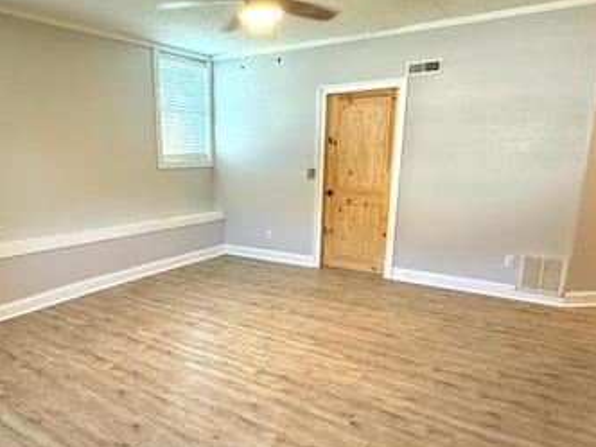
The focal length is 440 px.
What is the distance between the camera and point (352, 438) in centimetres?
227

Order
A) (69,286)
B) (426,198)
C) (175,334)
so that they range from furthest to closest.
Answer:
(426,198), (69,286), (175,334)

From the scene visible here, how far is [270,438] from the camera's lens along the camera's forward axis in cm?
220

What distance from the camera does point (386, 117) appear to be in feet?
17.4

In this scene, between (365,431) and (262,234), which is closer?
(365,431)

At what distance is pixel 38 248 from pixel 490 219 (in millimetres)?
4462

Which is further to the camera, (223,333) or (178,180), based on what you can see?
(178,180)

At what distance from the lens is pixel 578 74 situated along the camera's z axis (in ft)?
14.4

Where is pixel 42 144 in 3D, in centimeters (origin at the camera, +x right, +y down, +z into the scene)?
(-250, -75, 400)

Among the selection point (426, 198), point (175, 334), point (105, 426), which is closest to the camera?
point (105, 426)

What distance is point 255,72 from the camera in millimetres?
5848

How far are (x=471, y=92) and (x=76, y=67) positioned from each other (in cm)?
390

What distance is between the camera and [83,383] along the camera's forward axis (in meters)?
2.58

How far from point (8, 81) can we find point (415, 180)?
4129 mm

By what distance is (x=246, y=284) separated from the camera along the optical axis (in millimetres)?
4928

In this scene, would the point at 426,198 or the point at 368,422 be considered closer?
the point at 368,422

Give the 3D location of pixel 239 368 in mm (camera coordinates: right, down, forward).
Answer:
(-427, 1022, 2935)

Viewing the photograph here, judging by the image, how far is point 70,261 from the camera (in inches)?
167

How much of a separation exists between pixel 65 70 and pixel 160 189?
173 centimetres

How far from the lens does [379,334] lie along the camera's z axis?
3.66 meters

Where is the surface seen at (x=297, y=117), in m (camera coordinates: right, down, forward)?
(-0.09, -1.27, 5.69)

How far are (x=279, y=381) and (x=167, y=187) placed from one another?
350 centimetres

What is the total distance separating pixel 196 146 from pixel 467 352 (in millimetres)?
4247
